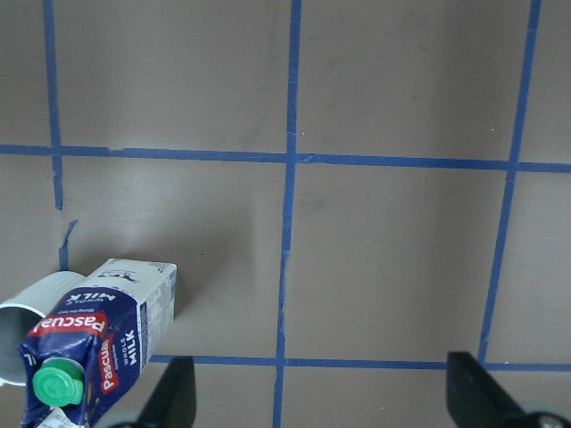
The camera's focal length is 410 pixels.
Q1. camera to point [44, 283] distance pls
Answer in mm. Tell me briefly.
A1. The scene depth at point [44, 283] is 419 millimeters.

Q2. Determine whether point [520, 348] or point [143, 275] is closer to the camera. Answer in a sentence.
A2. Of point [520, 348] and point [143, 275], the camera is closer to point [143, 275].

Q3. From the camera, how far is point [339, 43] in mm? Answer in a sentence.
A3. From the viewpoint of this photo, point [339, 43] is 412 millimeters away.

Q4. Compute the depth of point [233, 152] in camera coordinates. Answer in mm. Tell me briefly.
A4. Point [233, 152] lies at roughly 434 millimeters from the camera.

Q5. Distance, point [53, 292] to point [28, 409] in mm? Tell me briefly.
A5. The straight-line distance between point [53, 292] and point [28, 409] is 145 millimeters.

Q6. Need depth of point [53, 292] from the camera. Answer in mm. Tell me briefly.
A6. Point [53, 292] sits 404 millimeters from the camera.

Q7. Can you tell if point [28, 409] is more than 600 millimeters away from the camera? Reply YES or NO.
A7. NO

Q8. distance between point [339, 43] and point [143, 275] in mm? Answer in a sentence.
A8. Measured point to point, point [339, 43] and point [143, 275] are 299 millimeters apart.

